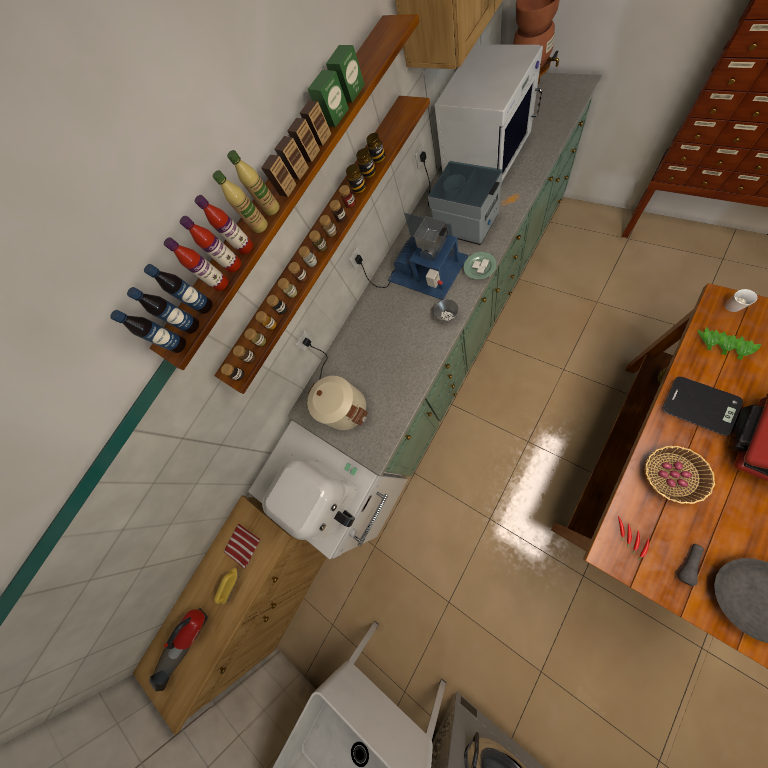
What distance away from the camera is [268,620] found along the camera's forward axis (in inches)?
73.56

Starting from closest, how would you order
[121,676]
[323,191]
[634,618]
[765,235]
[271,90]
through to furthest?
[271,90], [323,191], [121,676], [634,618], [765,235]

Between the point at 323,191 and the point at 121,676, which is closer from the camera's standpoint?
the point at 323,191

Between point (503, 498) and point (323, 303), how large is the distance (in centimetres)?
170.0

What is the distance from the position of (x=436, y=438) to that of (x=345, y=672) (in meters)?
1.421

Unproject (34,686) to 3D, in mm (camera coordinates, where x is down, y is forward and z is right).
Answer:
(1124, 1183, -1299)

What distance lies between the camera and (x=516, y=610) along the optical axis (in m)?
1.937

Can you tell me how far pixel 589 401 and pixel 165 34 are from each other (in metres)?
2.566

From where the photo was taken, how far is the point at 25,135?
65.0 centimetres

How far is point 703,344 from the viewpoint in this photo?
1.321 m

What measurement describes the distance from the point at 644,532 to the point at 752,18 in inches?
82.94

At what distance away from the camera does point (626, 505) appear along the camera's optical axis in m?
1.231

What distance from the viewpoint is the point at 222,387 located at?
1324 millimetres

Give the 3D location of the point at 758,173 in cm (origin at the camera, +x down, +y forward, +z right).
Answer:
(-112.7, 170.3, 200.4)

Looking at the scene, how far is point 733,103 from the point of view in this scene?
1525 millimetres

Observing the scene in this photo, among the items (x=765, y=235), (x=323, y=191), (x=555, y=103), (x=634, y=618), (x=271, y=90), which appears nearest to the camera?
(x=271, y=90)

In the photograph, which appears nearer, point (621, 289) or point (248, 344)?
point (248, 344)

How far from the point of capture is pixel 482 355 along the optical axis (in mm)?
2473

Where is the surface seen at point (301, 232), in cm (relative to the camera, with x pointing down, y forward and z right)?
(-63.2, 132.7, -34.4)

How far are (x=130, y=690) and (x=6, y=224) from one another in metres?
2.064

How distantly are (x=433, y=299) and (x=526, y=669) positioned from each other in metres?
2.188

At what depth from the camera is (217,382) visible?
1292 millimetres

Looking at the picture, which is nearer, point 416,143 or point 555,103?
point 416,143
